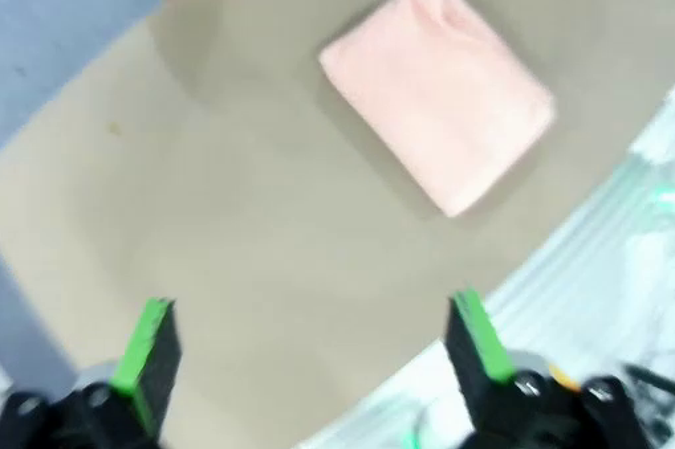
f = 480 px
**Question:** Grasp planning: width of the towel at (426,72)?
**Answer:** Roughly 254 mm

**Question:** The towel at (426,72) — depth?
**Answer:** Roughly 578 mm

